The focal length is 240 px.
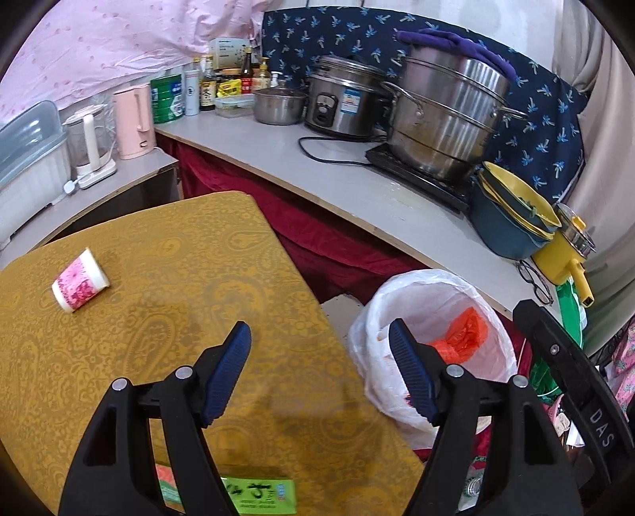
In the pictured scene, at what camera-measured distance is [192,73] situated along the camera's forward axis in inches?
24.75

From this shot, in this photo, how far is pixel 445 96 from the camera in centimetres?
37.1

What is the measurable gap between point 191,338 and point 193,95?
2.984 ft

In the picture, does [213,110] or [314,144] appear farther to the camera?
[213,110]

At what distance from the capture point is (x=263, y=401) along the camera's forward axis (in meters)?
0.220

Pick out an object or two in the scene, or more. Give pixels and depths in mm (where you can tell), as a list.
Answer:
- table [167, 318]: 257 mm
- tipped paper cup [80, 285]
- lined bin [411, 307]: 391 mm

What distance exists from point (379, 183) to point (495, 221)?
0.275 meters

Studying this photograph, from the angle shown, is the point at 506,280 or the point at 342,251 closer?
the point at 506,280

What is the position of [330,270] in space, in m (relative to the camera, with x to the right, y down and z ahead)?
(0.029, 0.030, 0.589)

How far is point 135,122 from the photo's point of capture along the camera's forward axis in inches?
19.95

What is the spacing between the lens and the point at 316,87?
0.613 metres

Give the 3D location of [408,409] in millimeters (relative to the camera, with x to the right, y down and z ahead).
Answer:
(93, 158, 206)

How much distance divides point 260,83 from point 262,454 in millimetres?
1160

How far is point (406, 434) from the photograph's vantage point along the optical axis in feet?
0.715

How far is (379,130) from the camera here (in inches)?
34.02

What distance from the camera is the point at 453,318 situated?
0.379m

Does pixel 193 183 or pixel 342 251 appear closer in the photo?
pixel 342 251

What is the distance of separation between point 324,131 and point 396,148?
0.867ft
